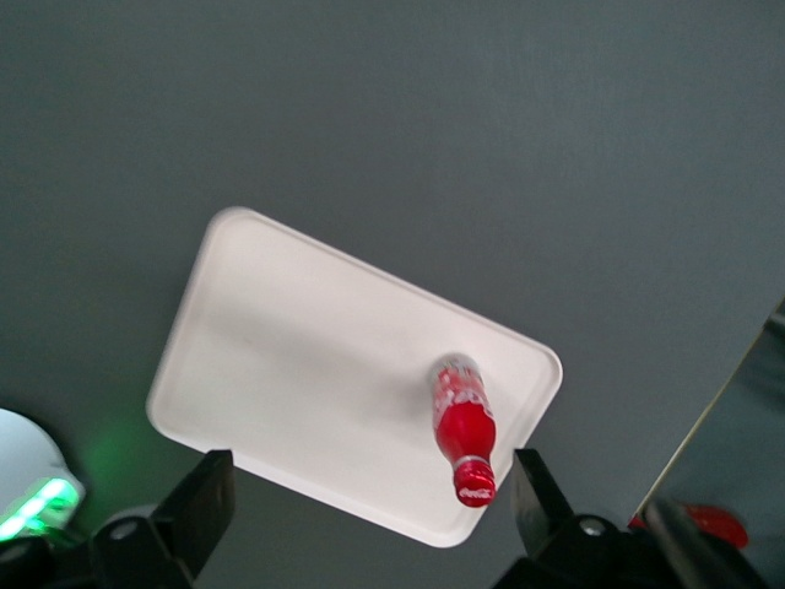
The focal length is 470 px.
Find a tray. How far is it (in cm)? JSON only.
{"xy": [308, 367], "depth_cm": 49.1}
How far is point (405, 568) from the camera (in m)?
0.55
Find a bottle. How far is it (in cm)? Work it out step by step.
Location: (464, 423)
Endpoints: (434, 432), (496, 430)
Apparent size = √((496 − 434)² + (432 − 430)²) = 62 px
Physical size ≈ 4.9 cm
Distance from the camera = focal length × physical size ÷ apparent size = 470 × 4.9 ÷ 62 = 37.1 cm
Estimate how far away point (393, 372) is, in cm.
49.3
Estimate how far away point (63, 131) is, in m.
0.44
